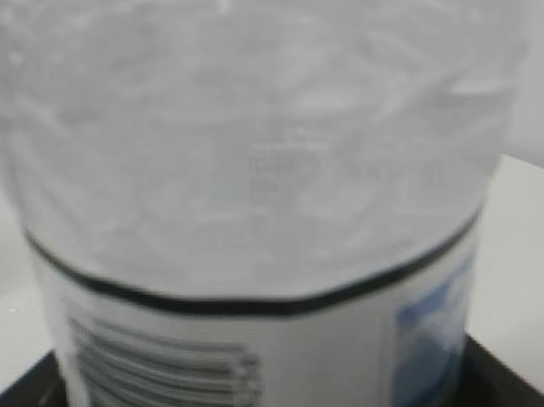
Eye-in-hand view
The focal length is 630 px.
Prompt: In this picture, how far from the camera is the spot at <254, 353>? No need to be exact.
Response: about 61 millimeters

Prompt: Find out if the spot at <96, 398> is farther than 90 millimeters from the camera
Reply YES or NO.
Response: NO

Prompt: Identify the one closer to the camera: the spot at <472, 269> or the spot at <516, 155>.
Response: the spot at <472, 269>

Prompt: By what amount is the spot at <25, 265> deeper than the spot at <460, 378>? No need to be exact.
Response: about 201 millimeters

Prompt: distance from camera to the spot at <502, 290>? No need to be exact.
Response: about 255 millimeters

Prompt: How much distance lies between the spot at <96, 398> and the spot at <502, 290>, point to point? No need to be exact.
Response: about 215 millimeters

